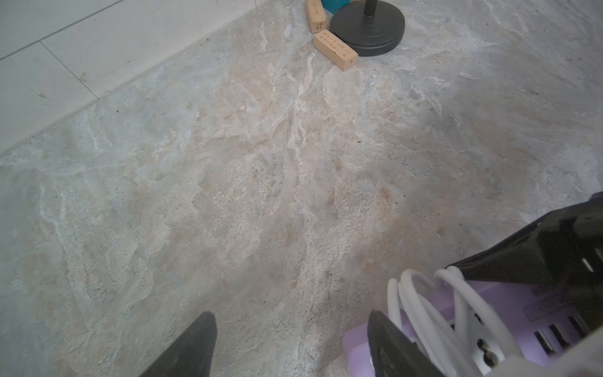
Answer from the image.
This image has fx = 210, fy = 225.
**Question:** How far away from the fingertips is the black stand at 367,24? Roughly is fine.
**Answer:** Around 15 inches

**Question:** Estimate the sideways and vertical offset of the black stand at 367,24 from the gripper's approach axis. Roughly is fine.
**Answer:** Right 4 inches, then up 6 inches

